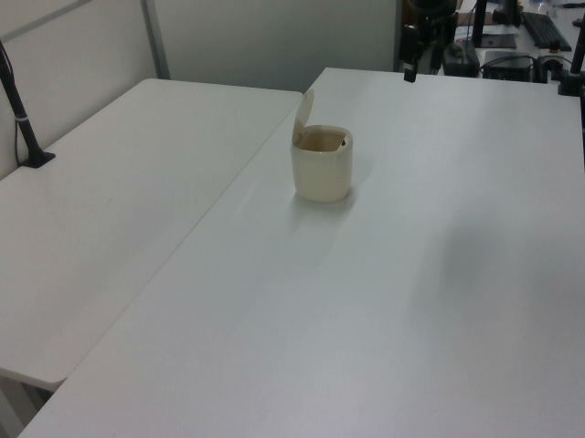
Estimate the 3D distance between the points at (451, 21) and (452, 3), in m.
0.08
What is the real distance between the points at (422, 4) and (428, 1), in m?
0.01
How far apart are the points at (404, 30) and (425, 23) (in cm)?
3.9
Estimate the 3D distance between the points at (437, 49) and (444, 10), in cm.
11.5
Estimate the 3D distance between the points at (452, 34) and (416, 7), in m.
0.12
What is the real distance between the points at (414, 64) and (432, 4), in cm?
10.5
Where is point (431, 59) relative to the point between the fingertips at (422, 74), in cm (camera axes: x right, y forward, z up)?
2.2, 1.9, 3.3
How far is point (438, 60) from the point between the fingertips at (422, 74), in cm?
4.4
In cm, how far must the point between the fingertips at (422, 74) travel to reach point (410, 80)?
4.7
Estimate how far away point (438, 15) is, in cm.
94.3
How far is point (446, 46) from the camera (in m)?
1.04
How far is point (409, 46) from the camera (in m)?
0.96
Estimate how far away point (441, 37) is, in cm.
101.2
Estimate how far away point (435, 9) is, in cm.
93.8
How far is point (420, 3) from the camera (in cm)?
94.6
